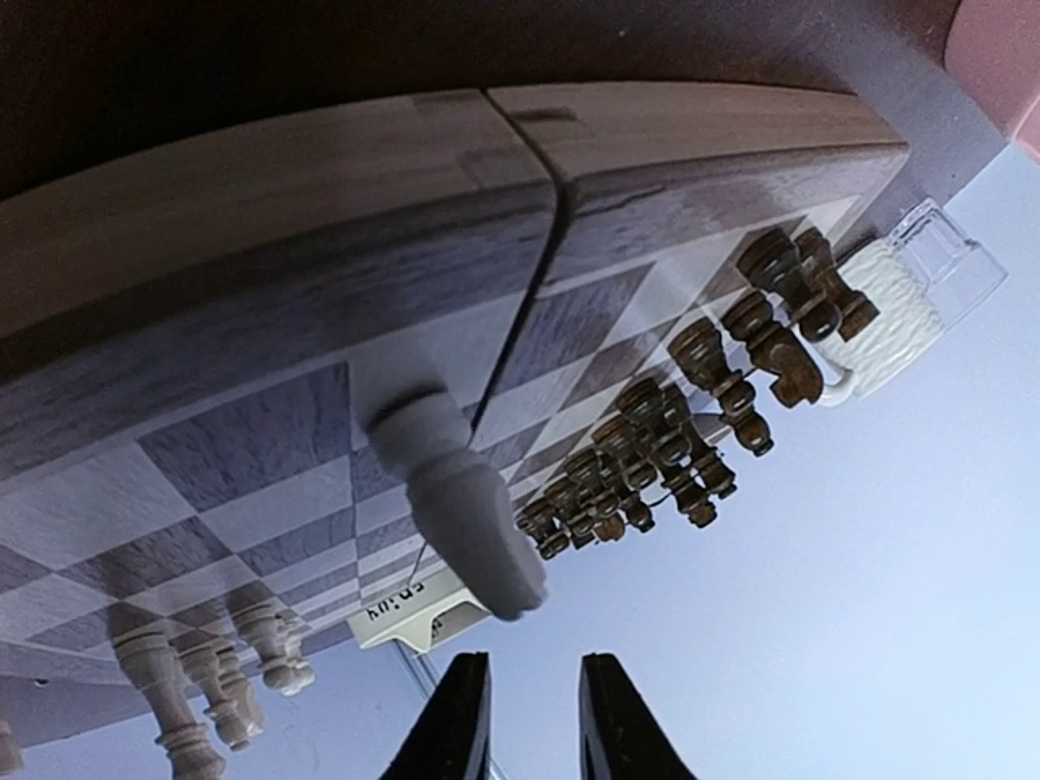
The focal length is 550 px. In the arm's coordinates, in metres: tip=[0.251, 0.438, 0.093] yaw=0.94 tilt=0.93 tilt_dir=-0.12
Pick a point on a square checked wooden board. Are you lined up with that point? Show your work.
Square checked wooden board: at (525, 236)
Going straight down, the gripper lands at: (394, 457)
Error right in the picture ≈ 0.031 m
Error up in the picture ≈ 0.051 m
Picture right, in the arm's axes = (cos(yaw), sin(yaw)) = (cos(0.94), sin(0.94)) = (0.590, 0.808)
Picture up, in the arm's axes = (-sin(yaw), cos(yaw)) = (-0.808, 0.590)
Move = error right · picture right + error up · picture up = 0.031 · (0.590, 0.808) + 0.051 · (-0.808, 0.590) = (-0.023, 0.055) m
Target = tip + move = (0.251, 0.438) + (-0.023, 0.055) = (0.228, 0.493) m
Length of the move = √((-0.023)² + 0.055²) = 0.060 m
Lined up (within 0.02 m)? 0.060 ≥ 0.02, so no
